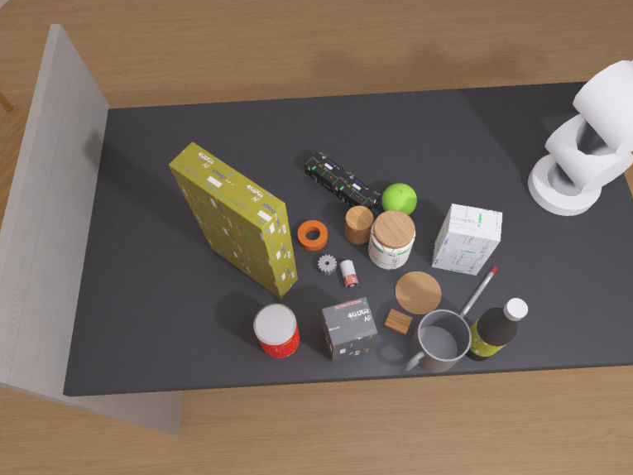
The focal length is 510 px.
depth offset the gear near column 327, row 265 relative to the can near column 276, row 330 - 147mm
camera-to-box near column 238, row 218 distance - 760mm
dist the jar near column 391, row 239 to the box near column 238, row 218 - 313mm
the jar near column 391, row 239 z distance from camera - 937mm
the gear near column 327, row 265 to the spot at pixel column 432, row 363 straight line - 278mm
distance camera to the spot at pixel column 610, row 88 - 835mm
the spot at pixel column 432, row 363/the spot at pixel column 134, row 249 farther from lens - the spot at pixel column 134, row 249
